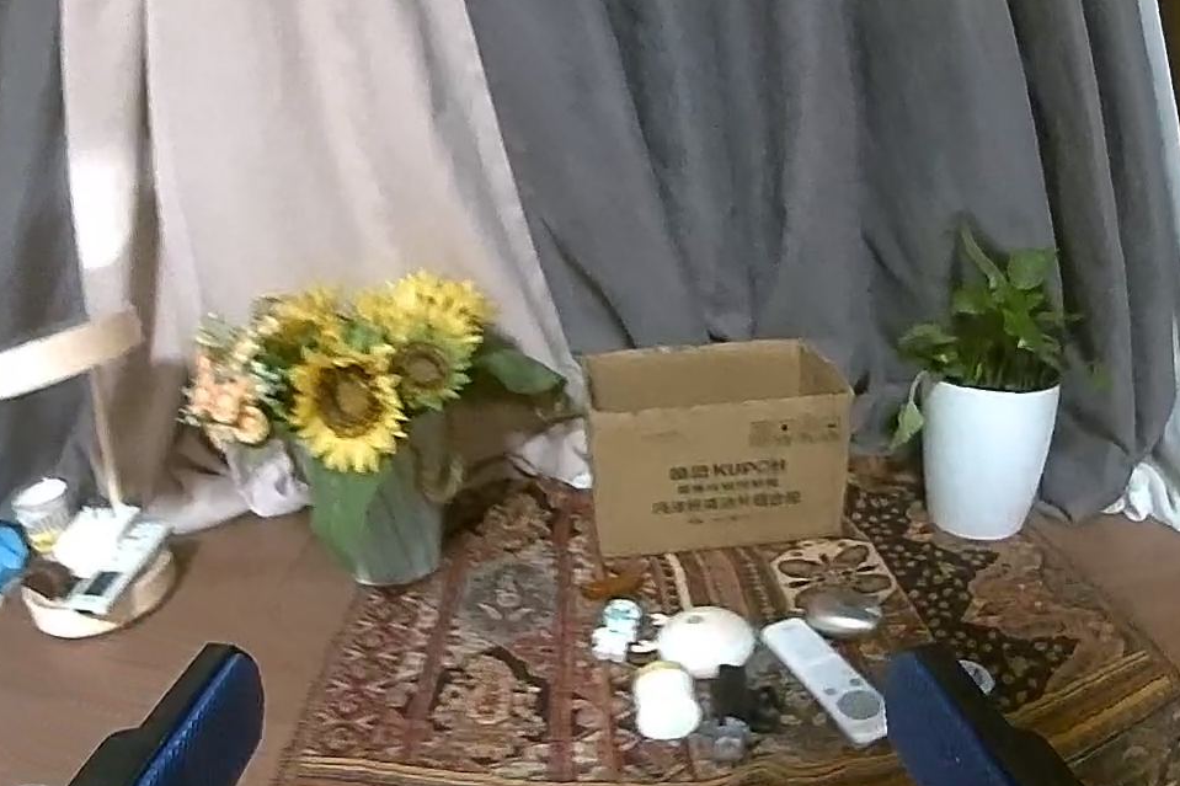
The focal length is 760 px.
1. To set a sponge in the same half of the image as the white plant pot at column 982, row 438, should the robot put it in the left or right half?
right
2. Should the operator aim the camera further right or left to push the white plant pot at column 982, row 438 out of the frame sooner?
left
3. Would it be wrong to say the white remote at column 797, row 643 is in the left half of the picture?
yes
